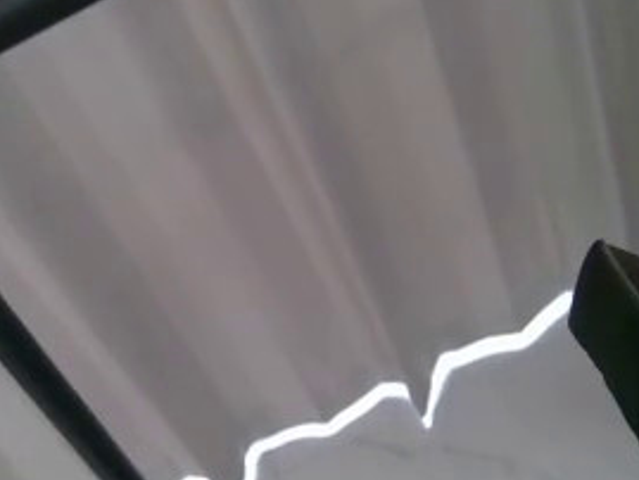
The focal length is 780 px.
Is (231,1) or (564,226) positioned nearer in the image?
(231,1)

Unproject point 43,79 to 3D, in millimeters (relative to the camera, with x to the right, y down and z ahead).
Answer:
(-376, -218, 1026)

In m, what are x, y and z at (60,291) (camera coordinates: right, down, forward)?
(-0.414, 0.082, 1.188)

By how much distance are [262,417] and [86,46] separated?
31.16 inches

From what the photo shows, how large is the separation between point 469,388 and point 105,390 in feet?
2.232

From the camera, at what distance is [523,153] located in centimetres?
134.6

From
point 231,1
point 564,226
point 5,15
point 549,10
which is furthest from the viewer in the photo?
point 564,226

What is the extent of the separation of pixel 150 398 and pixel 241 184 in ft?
1.427

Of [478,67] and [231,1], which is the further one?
[478,67]

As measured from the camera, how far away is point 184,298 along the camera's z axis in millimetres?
1285

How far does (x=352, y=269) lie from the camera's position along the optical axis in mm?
1357

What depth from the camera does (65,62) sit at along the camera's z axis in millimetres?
1025

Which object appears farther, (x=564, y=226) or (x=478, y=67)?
(x=564, y=226)

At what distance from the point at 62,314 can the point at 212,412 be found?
37.1 cm

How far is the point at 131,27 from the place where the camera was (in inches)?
40.62

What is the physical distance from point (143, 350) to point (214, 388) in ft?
0.581

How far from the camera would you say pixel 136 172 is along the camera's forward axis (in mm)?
1142

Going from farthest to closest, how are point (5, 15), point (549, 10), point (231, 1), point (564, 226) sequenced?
point (564, 226)
point (549, 10)
point (231, 1)
point (5, 15)

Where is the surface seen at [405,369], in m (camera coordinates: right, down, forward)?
(0.159, 0.252, 1.508)

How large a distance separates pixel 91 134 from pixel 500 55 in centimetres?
62.7

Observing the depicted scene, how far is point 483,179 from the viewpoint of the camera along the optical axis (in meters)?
1.349

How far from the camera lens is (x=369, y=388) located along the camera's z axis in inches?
60.02

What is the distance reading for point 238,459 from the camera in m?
1.491
